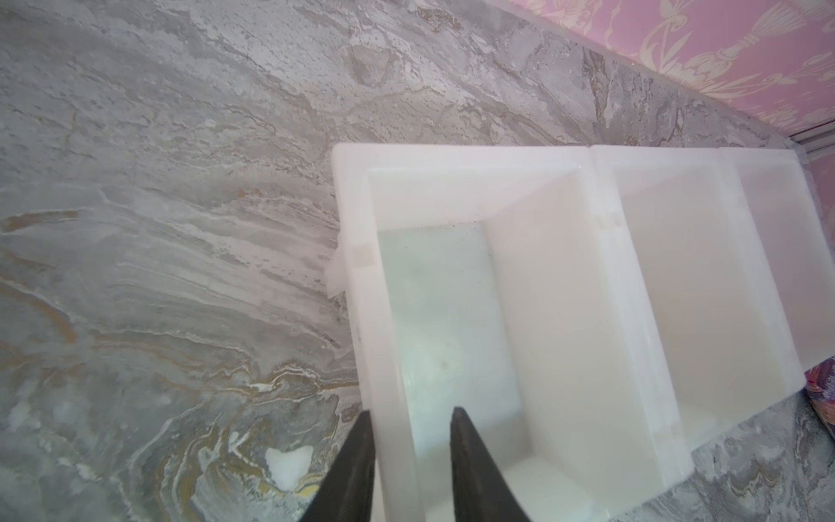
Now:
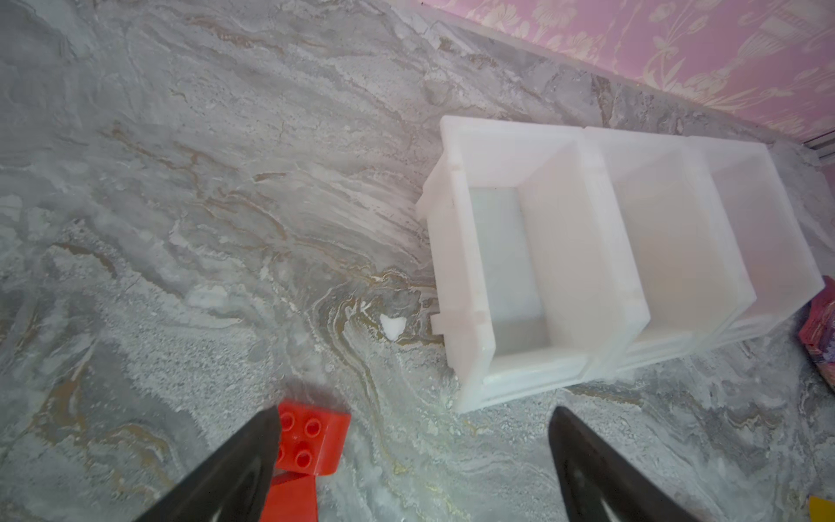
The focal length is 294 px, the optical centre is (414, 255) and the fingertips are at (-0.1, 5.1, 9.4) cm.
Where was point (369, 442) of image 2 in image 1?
out of view
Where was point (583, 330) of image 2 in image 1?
[586, 461]
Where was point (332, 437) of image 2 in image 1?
out of view
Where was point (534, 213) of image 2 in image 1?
[510, 263]
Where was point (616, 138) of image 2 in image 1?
[633, 158]
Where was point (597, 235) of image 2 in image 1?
[611, 324]
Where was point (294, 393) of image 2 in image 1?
out of view
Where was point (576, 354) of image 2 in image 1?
[572, 496]
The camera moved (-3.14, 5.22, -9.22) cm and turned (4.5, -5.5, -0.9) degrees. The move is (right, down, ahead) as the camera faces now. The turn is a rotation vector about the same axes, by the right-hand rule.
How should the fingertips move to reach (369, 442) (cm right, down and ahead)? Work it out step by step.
Same point in image 1: out of view, so can't triangulate
Depth by eye: about 20.6 cm
Right of the camera: about -3.1 cm
Down from the camera: about 12.2 cm
Offset = (right, down, depth) - fingertips = (-3.1, 12.2, 20.6) - (-0.1, 5.1, 9.4) = (-3.0, 7.1, 11.2) cm
Between the fingers? no
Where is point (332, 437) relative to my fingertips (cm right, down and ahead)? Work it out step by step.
Same point in image 1: out of view, so can't triangulate
Depth by eye: about 18.7 cm
Right of the camera: about -5.2 cm
Down from the camera: about 10.8 cm
Offset = (right, down, depth) - fingertips = (-5.2, 10.8, 18.7) - (-0.1, 5.1, 9.4) = (-5.1, 5.7, 9.3) cm
Between the fingers? no
